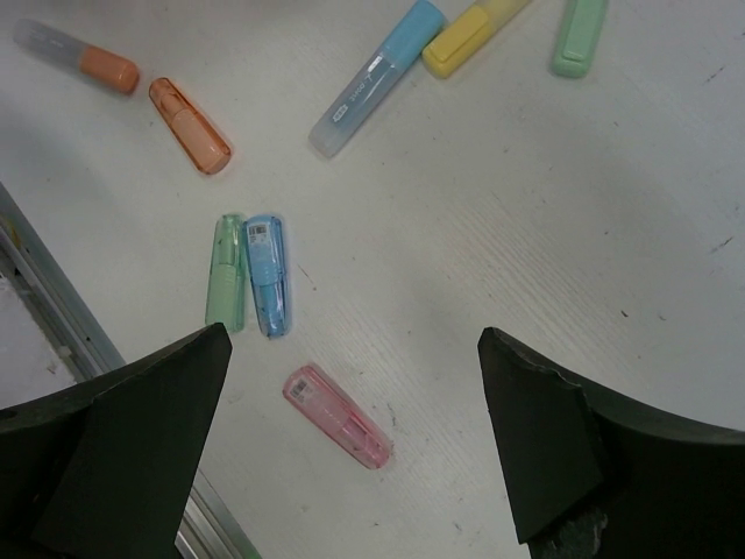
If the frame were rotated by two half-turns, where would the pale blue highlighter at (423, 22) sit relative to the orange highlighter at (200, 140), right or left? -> right
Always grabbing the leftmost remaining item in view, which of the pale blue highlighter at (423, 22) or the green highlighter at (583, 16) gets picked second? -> the green highlighter
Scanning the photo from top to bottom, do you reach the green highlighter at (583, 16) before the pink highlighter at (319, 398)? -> yes
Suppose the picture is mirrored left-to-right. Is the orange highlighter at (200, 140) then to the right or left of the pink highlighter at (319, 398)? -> right
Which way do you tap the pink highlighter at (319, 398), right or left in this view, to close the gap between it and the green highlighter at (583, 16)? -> right
